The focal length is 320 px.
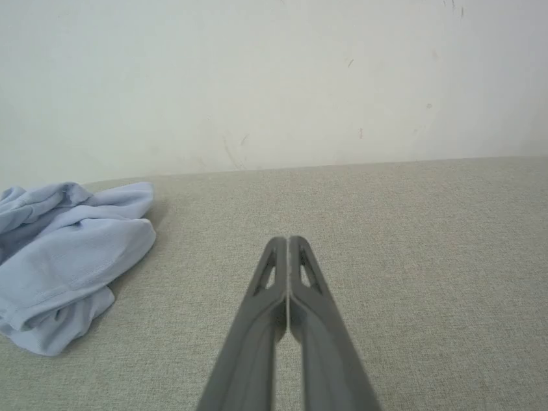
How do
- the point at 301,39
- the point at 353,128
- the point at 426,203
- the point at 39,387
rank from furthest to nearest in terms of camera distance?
1. the point at 353,128
2. the point at 301,39
3. the point at 426,203
4. the point at 39,387

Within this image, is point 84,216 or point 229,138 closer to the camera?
point 84,216

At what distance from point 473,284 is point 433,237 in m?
0.065

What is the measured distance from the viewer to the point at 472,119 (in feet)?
1.963

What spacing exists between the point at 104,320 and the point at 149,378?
7.6 cm

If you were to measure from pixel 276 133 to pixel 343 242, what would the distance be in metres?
0.369

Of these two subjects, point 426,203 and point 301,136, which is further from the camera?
point 301,136

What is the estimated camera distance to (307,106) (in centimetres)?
60.2

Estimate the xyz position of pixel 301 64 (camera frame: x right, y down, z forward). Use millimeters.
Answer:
(48, -245, 563)

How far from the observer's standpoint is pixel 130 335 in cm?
26.1

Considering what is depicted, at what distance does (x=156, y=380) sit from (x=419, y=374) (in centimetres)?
18.6

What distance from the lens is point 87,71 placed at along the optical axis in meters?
0.588

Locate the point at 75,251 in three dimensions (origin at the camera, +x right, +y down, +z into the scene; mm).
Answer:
(-169, 40, 283)

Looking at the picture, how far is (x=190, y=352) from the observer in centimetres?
24.1

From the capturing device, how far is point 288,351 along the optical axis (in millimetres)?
229

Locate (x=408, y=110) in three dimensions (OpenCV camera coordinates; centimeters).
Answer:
(25.5, -18.1, 59.5)

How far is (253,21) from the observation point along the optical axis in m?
0.532

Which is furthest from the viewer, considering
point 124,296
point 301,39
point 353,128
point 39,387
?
point 353,128

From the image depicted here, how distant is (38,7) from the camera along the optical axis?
0.536 metres

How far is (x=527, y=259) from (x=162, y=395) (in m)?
0.326

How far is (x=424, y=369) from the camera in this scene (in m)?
0.208

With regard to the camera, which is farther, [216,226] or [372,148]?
[372,148]

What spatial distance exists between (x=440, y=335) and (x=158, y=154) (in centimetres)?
60.4
